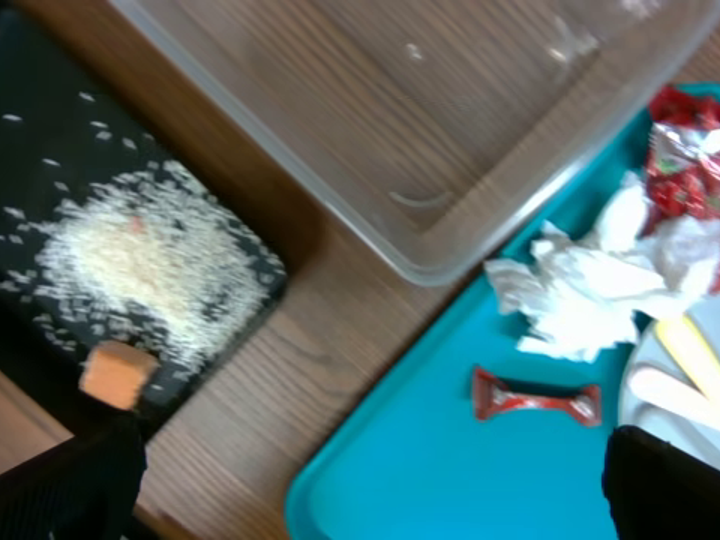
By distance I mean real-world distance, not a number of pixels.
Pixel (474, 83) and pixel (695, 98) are 123 millimetres apart.
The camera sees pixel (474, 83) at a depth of 298 millimetres.
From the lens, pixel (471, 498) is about 346 millimetres away.
